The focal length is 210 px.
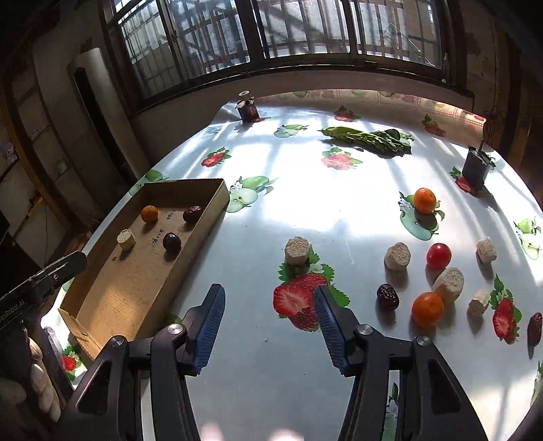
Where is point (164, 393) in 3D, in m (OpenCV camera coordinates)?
(-0.030, 0.047, 0.042)

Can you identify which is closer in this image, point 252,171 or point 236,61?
point 252,171

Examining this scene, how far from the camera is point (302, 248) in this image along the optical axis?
21.2cm

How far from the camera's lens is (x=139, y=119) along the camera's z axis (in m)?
1.454

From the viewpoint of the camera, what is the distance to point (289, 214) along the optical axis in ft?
0.883

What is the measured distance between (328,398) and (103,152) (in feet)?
6.991

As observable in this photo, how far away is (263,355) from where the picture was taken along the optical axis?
0.535 feet

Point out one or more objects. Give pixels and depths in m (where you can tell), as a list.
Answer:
- dark date (388, 296): 0.159 m
- glossy fruit-print cloth (339, 210): 0.257 m
- shallow cardboard box (217, 197): 0.278 m
- cherry tomato (438, 255): 0.162 m
- dark jar (248, 109): 0.546 m
- black cup (475, 166)

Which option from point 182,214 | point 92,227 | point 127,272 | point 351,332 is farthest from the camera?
point 92,227

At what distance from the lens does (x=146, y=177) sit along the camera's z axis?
0.409 m

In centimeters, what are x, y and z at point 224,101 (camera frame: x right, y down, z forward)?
(-29.7, -90.0, 118.5)

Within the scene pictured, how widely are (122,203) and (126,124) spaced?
165.8cm

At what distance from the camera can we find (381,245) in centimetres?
21.1

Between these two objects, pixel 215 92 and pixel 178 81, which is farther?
pixel 178 81

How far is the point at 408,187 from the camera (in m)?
0.263

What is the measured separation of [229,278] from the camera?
224mm

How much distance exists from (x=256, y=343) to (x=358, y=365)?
0.131 metres

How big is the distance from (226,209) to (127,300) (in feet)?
0.641
